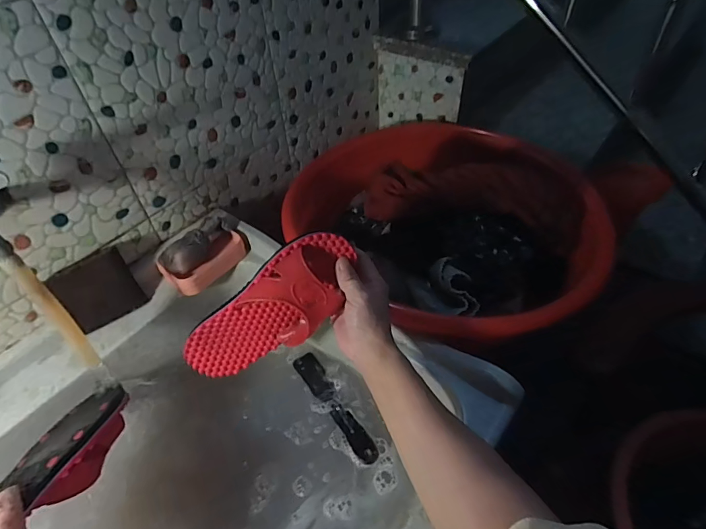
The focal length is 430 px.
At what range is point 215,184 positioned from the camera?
0.730 m

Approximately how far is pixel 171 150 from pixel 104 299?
0.239 metres

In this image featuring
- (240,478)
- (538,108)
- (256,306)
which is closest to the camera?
(256,306)

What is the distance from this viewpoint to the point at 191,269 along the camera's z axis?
64.3cm

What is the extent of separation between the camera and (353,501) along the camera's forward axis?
561 millimetres

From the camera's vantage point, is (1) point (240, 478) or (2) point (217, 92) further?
(2) point (217, 92)

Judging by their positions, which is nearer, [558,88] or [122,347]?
[122,347]

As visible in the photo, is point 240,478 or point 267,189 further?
point 267,189

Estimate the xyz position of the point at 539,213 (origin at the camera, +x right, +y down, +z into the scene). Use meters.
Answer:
(0.294, -0.081, 0.671)

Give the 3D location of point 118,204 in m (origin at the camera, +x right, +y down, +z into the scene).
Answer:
(-0.334, -0.086, 0.606)

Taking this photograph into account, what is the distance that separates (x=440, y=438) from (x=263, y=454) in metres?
0.301

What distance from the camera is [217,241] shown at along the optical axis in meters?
0.691

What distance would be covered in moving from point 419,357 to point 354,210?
0.324 metres

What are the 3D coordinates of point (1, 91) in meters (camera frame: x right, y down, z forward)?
(-0.371, -0.183, 0.450)

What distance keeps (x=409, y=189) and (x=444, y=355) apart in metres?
0.270

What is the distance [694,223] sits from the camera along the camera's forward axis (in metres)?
0.748

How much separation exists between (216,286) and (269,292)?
0.787 ft

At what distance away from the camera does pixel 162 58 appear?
0.565m

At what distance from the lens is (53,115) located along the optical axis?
1.629ft

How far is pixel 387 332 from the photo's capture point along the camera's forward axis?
0.467 meters

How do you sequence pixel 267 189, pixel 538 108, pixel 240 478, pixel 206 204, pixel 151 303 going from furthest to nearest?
pixel 538 108 → pixel 267 189 → pixel 206 204 → pixel 151 303 → pixel 240 478

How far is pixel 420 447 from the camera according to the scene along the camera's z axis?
42.0 cm

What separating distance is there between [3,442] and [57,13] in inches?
19.86
